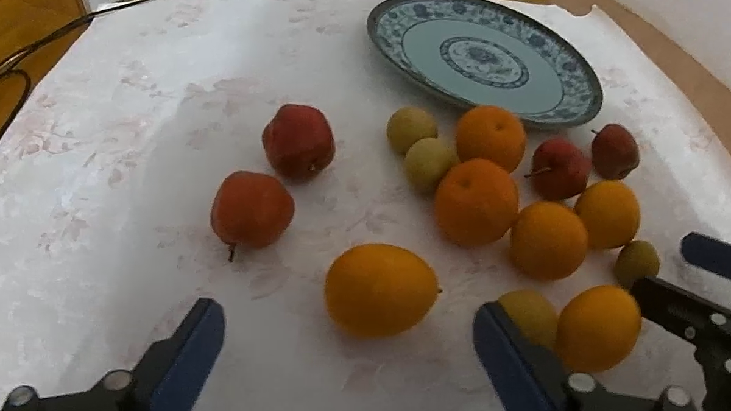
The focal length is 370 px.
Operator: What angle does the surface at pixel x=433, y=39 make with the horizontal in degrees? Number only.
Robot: 2
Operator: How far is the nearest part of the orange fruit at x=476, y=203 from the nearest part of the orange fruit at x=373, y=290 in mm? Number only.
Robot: 27
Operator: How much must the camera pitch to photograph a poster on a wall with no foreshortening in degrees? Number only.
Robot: 53
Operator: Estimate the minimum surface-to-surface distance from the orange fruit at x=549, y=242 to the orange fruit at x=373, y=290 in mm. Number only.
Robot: 41
